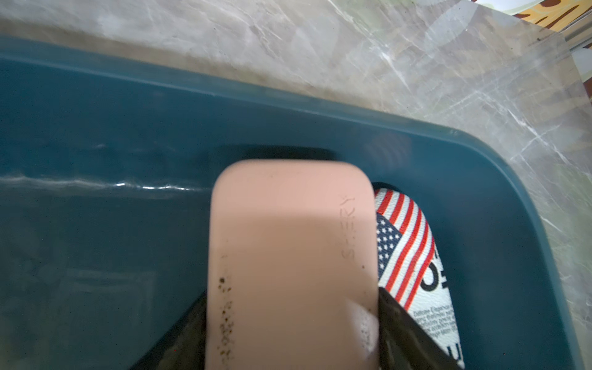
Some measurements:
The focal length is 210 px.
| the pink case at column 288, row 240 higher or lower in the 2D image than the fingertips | higher |
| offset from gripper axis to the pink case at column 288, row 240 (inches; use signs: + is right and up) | (-0.1, 1.4) |
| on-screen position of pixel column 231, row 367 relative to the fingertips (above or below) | below |
